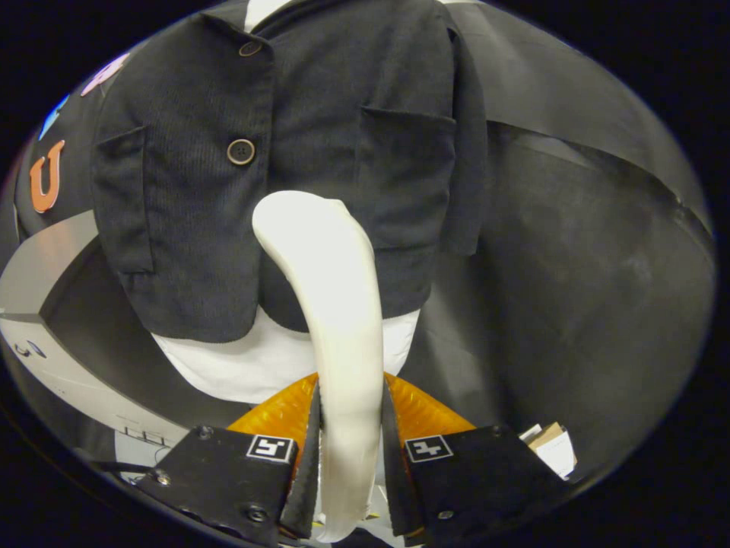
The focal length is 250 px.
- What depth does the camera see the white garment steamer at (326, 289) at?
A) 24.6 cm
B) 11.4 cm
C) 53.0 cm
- B
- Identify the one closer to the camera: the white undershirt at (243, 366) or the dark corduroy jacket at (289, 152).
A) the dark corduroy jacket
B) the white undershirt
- A
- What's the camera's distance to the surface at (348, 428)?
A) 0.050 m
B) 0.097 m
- B
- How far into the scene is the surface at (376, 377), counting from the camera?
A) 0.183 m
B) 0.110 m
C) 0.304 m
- B
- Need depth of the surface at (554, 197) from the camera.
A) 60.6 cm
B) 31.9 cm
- B
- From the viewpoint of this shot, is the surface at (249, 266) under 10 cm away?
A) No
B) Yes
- A
